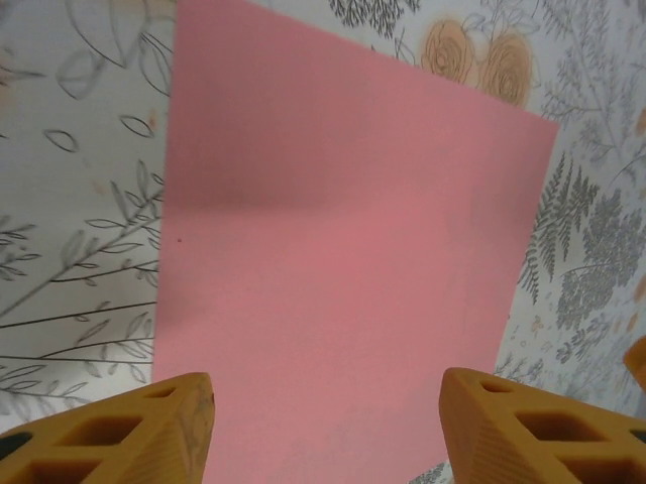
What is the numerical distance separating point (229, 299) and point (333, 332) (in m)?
0.047

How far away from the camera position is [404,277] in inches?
6.47

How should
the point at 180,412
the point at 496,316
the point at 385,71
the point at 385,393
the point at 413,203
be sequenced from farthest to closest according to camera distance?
the point at 496,316 → the point at 385,393 → the point at 413,203 → the point at 385,71 → the point at 180,412

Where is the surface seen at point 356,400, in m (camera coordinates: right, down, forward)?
(0.016, 0.067, 0.168)

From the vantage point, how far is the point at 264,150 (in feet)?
0.372

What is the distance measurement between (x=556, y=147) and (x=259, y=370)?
0.191 metres

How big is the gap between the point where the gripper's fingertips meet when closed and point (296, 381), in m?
0.054

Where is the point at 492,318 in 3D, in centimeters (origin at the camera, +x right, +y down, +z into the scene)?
(9.5, 4.2, 21.8)

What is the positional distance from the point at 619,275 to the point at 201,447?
36.8 cm

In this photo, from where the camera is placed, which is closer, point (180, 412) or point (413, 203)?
point (180, 412)

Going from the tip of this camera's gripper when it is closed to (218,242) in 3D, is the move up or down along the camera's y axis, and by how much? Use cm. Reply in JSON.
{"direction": "up", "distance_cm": 3.5}

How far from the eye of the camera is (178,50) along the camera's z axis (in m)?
0.094

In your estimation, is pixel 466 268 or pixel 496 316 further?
pixel 496 316

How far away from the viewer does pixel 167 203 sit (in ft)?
0.332

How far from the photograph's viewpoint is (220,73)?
0.330 feet

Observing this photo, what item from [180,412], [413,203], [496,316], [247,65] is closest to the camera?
[180,412]

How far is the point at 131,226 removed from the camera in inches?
3.85

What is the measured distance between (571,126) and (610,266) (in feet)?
0.509

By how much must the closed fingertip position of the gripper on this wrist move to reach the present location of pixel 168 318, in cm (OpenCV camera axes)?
(-4.4, -1.4, 1.6)

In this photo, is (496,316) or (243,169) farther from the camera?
(496,316)

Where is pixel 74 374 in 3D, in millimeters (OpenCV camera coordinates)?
(-61, 33, 99)

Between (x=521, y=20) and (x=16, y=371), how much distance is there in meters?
0.212

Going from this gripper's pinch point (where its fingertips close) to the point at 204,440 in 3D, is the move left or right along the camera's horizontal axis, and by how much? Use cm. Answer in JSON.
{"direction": "left", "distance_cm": 2.8}

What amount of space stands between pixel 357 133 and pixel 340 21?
1.31 inches

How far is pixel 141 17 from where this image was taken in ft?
0.287

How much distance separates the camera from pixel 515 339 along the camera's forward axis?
242mm

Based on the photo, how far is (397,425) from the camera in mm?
190
